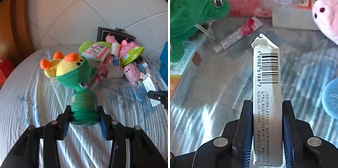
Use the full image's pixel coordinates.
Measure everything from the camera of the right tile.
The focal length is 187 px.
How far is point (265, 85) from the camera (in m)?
0.109
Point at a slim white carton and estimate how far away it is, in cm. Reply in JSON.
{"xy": [267, 93], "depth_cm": 10.6}
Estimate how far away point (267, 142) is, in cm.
9.5
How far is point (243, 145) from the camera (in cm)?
7.7
